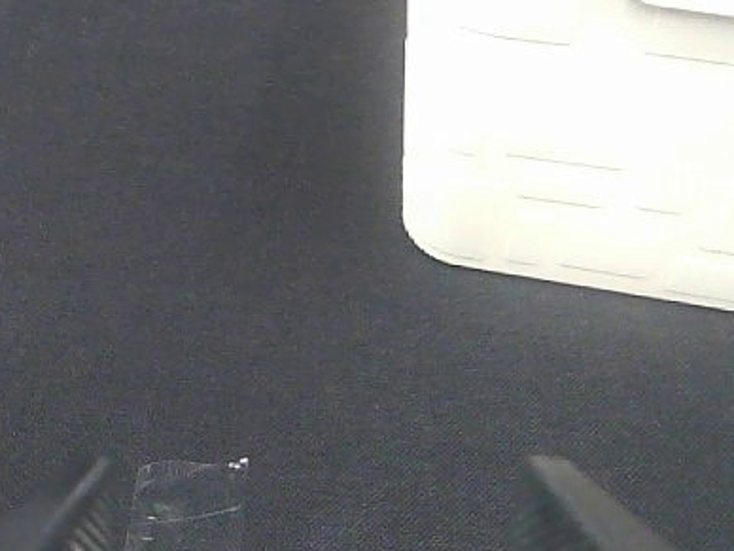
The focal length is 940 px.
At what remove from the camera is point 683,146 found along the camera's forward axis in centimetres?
35.9

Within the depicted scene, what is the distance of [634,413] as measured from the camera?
41.7 centimetres

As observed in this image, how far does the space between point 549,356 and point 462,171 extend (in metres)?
0.099

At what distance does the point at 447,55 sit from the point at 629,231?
0.123 metres

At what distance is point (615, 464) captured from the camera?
401mm

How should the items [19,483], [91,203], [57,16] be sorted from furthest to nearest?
[57,16]
[91,203]
[19,483]

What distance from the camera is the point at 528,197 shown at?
15.69 inches

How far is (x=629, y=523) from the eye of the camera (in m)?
0.100

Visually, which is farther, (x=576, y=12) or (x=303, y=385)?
(x=303, y=385)

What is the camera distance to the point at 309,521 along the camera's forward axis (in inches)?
14.72

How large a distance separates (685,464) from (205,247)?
0.776 feet

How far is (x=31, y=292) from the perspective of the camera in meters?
0.432

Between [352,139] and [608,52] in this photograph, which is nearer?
[608,52]

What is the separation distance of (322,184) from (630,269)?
0.519ft

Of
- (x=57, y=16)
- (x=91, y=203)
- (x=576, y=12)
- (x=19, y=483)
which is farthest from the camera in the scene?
(x=57, y=16)

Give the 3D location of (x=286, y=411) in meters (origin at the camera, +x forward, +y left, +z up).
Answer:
(0.404, 0.035, -0.059)

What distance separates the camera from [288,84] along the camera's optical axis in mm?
537

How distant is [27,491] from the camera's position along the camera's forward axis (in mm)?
371

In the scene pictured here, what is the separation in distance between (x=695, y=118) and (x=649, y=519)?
6.24 inches

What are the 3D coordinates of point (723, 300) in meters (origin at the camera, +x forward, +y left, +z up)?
(0.443, -0.162, -0.011)

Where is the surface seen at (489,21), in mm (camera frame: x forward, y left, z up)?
(320, -40, 85)

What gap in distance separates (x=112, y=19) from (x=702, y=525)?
0.419 m

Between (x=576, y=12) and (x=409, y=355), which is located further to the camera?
(x=409, y=355)
